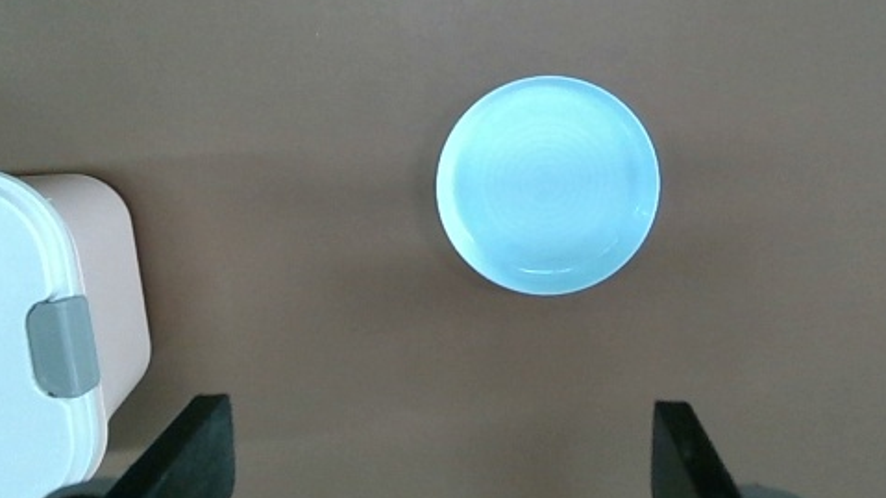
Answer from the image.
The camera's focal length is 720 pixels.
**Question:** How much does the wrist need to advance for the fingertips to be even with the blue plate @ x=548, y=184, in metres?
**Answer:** around 0.442 m

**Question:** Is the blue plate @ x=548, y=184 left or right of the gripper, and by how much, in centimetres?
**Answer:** right 5.9 cm

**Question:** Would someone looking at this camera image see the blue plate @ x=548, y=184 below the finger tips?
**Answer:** no

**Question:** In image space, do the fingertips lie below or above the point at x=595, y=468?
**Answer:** above

